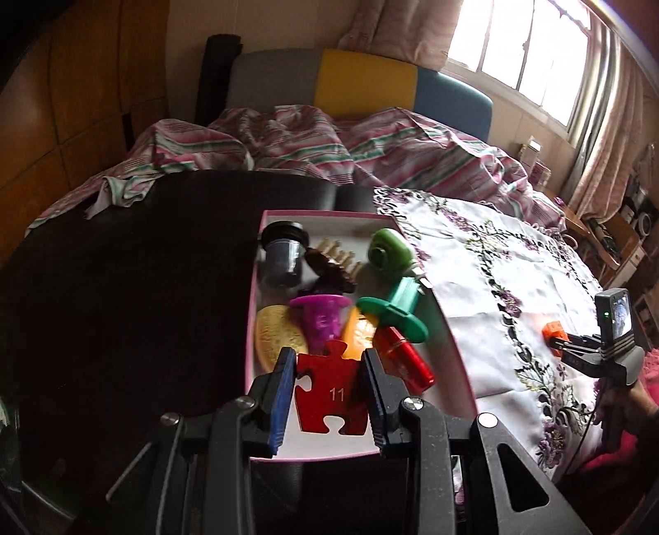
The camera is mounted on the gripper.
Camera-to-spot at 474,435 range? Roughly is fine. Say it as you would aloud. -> Six centimetres.
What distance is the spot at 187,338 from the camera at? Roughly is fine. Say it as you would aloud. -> Twenty-three centimetres.
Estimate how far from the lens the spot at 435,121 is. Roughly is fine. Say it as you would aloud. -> Seventy-eight centimetres.
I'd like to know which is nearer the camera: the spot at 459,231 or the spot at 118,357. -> The spot at 118,357.
